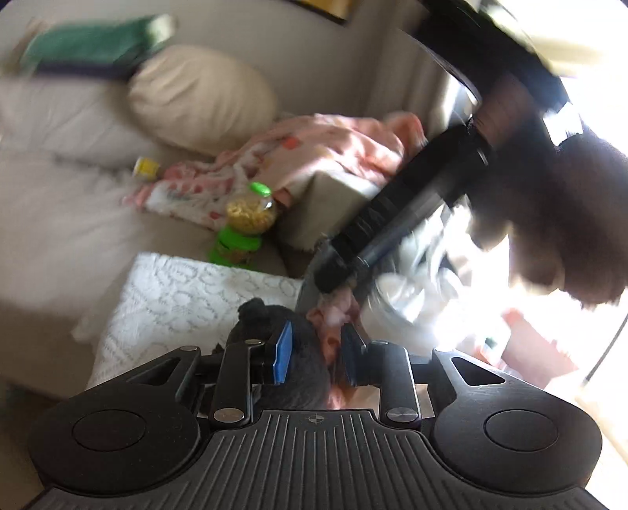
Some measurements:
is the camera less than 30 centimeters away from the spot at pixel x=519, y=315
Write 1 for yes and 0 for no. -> 0
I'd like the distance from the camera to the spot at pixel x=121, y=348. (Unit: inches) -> The depth is 6.8 inches.
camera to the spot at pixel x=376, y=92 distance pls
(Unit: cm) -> Around 80.1 centimeters.
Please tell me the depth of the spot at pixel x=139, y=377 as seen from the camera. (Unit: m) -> That's 0.069 meters.
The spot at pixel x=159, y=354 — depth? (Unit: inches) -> About 7.4 inches from the camera.
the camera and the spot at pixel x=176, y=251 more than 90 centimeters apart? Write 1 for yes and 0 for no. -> 0
